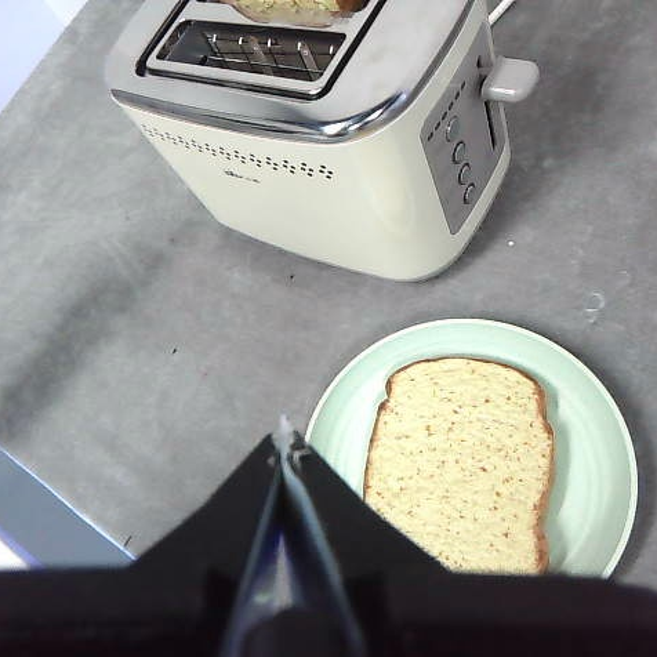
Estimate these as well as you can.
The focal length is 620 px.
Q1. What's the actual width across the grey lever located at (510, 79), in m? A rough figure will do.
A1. 0.03 m

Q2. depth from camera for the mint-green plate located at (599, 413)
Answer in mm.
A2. 375 mm

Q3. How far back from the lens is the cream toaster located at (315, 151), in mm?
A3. 358 mm

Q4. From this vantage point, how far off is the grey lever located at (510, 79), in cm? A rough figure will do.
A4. 37 cm

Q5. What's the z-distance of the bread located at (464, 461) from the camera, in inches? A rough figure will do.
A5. 15 in

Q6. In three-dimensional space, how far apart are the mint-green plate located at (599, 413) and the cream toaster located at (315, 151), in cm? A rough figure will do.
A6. 23 cm

